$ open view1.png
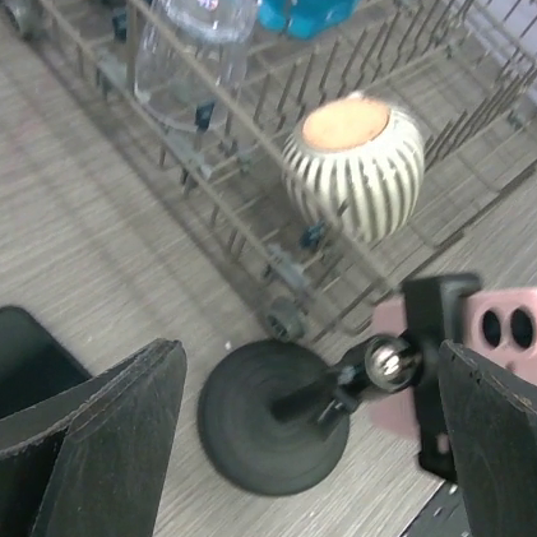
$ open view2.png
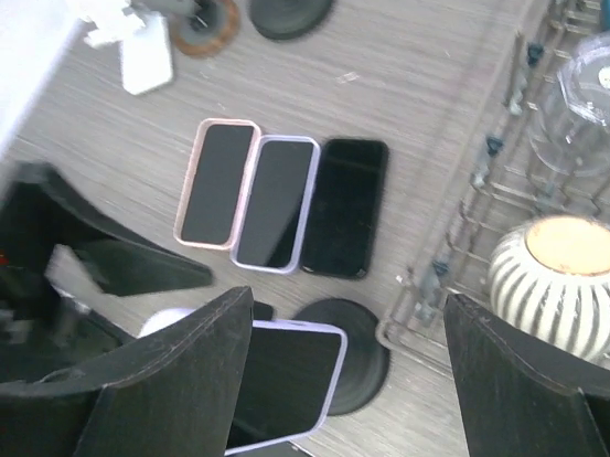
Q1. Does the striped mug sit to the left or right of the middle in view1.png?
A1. Right.

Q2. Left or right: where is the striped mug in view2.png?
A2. Right.

